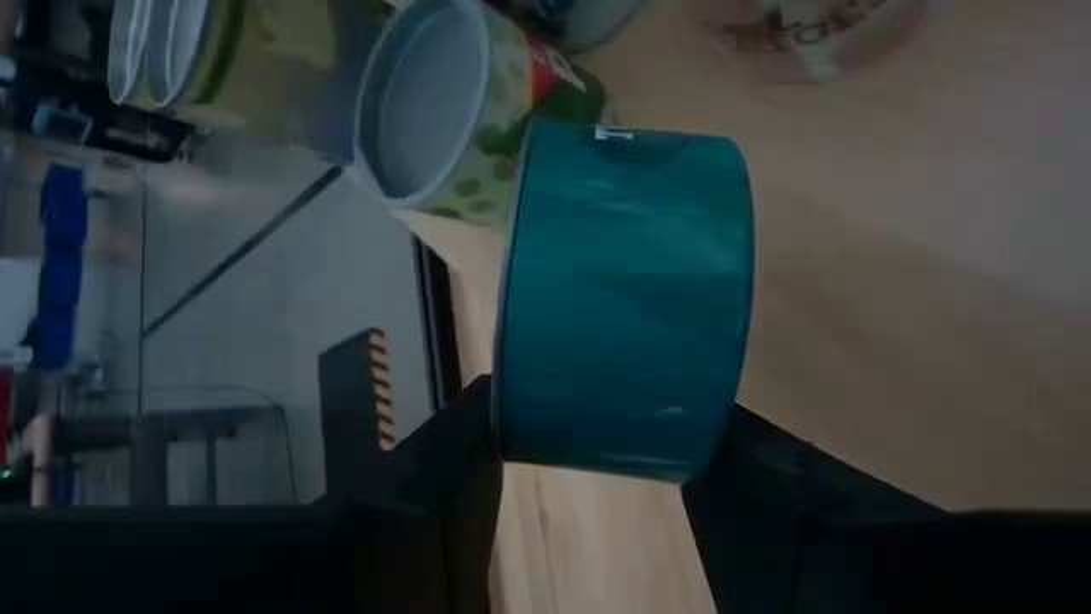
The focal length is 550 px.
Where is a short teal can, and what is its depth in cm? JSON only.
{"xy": [623, 307], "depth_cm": 7.6}
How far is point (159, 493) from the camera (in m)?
2.275
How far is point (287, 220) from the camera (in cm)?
243.2
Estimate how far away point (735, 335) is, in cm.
7.6
